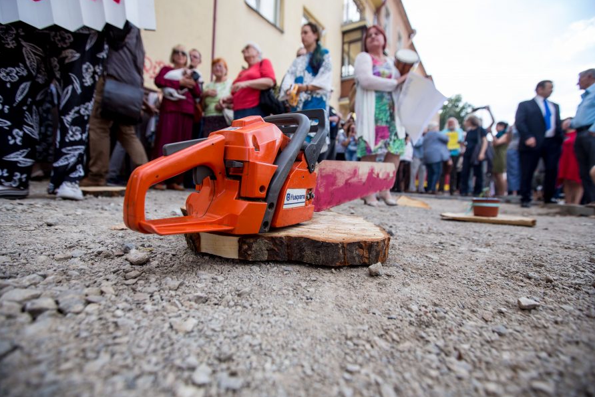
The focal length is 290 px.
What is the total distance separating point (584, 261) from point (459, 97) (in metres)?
30.5

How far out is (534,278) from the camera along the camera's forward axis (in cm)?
119

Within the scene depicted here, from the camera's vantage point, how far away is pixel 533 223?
8.28 feet

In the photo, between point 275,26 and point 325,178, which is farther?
point 275,26

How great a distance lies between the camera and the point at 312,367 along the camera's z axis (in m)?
0.67

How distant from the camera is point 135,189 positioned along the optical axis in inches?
32.5

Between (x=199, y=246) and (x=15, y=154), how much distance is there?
1.75 metres

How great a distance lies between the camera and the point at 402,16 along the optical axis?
1567 centimetres

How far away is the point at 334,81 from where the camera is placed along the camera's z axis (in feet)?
34.4

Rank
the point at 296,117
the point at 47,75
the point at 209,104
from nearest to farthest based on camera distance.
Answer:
the point at 296,117 → the point at 47,75 → the point at 209,104

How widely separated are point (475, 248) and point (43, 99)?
10.5 feet

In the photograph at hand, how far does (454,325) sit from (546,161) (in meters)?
5.11

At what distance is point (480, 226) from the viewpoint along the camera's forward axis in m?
2.48

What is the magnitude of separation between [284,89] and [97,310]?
2.63 m

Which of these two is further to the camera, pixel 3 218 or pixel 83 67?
pixel 83 67

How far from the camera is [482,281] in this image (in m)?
1.16

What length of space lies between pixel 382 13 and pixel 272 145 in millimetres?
14980

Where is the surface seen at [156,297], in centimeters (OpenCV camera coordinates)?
(-44, 31, 90)

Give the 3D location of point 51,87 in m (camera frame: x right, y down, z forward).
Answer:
(-2.34, -1.06, 2.70)

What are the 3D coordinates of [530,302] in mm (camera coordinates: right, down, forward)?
(758, 337, 930)

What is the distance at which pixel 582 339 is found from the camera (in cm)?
76

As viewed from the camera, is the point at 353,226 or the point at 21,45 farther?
the point at 21,45

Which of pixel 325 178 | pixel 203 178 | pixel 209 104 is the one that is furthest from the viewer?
pixel 209 104
